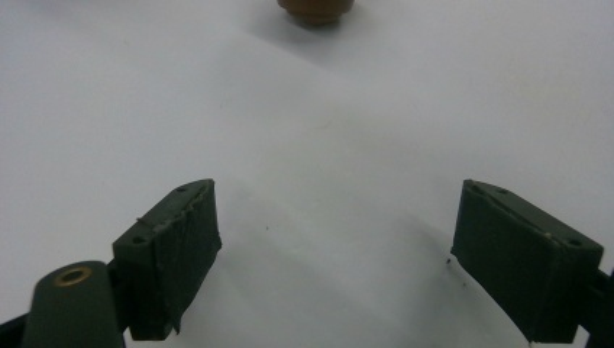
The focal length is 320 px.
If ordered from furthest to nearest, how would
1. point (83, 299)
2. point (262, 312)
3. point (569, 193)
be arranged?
point (569, 193)
point (262, 312)
point (83, 299)

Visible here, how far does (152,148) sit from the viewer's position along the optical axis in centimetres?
13.3

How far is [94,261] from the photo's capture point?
0.207ft

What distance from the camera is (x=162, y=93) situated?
146 millimetres

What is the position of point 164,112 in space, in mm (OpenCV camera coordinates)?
(-64, -28, 141)

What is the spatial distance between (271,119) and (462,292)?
0.327 feet

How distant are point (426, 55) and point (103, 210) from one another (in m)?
0.16

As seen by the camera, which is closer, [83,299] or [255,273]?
[83,299]

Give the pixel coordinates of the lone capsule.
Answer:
(316, 10)

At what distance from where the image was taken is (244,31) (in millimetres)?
164

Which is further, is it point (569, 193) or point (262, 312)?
point (569, 193)

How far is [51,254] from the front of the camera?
11.2 centimetres

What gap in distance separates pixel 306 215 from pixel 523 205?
0.07 meters

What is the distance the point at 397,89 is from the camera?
0.485 feet

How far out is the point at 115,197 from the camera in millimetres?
122

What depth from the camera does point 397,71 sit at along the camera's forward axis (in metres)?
0.15

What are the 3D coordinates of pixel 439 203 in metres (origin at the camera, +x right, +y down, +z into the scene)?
(0.052, 0.012, 0.122)

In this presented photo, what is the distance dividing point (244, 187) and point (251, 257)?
2.8 centimetres
